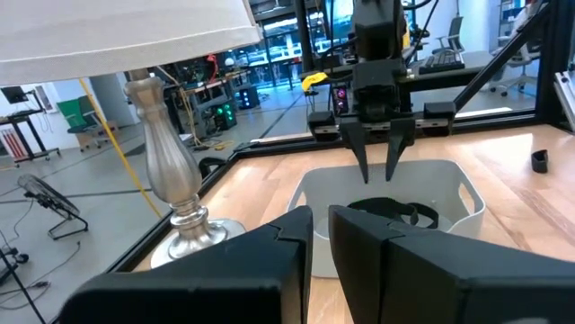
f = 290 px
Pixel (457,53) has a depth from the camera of 119.6 cm.
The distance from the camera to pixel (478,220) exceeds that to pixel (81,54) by 7.6 cm.
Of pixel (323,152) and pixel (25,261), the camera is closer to pixel (323,152).
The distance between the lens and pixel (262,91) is 463.9 cm.
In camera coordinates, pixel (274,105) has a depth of 454.8 cm.
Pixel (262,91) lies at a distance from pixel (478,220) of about 458.4 cm.
